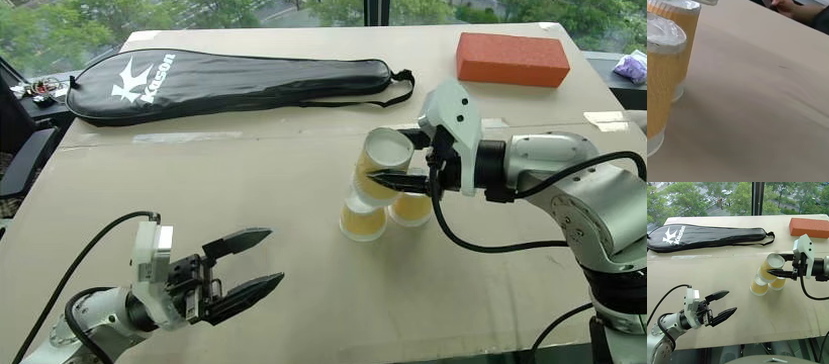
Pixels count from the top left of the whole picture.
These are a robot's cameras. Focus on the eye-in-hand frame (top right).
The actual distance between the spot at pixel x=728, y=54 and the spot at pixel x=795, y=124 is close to fourteen centimetres.
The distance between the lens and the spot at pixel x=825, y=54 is sixty-two centimetres.
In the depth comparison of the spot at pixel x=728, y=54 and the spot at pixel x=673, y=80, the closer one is the spot at pixel x=673, y=80.
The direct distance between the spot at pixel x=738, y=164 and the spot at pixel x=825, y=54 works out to forty centimetres.
